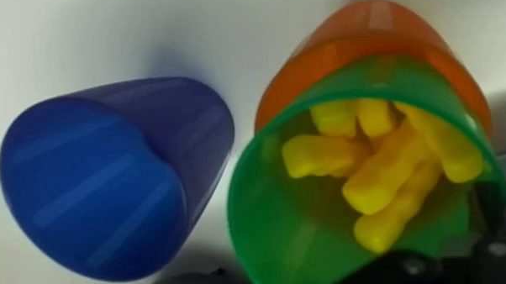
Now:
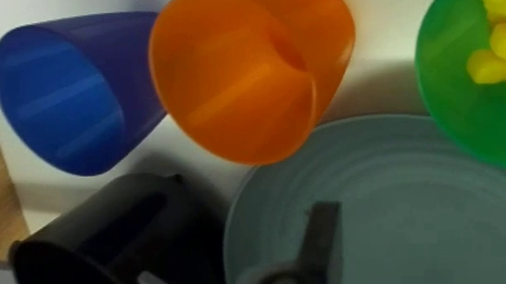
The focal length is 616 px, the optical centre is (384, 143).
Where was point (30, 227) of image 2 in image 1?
out of view
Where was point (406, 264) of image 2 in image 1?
out of view
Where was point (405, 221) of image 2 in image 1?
out of view
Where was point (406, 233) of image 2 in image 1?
out of view
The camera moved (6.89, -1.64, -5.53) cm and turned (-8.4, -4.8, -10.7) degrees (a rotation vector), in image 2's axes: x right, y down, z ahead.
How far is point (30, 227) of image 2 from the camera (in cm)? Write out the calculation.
Match in image 1: out of view, so can't triangulate
Depth ≈ 49.5 cm
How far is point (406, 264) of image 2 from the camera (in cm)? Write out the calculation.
Match in image 1: out of view, so can't triangulate
Depth ≈ 37.7 cm
